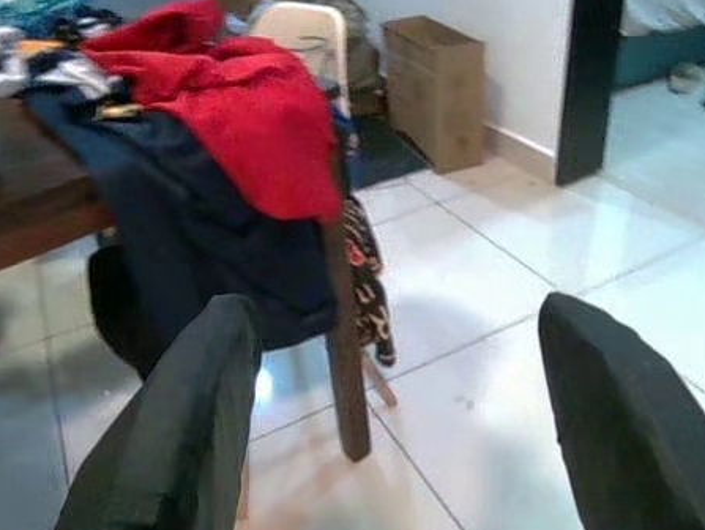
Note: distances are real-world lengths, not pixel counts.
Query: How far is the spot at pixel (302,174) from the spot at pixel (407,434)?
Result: The straight-line distance between the spot at pixel (302,174) and the spot at pixel (407,434) is 66.3 cm.
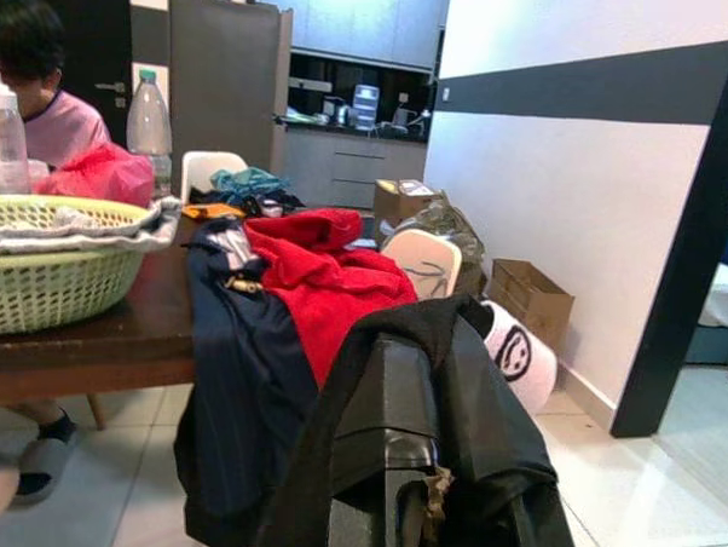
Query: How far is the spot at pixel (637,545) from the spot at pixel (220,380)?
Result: The straight-line distance between the spot at pixel (637,545) and the spot at pixel (220,380) is 117.5 cm.
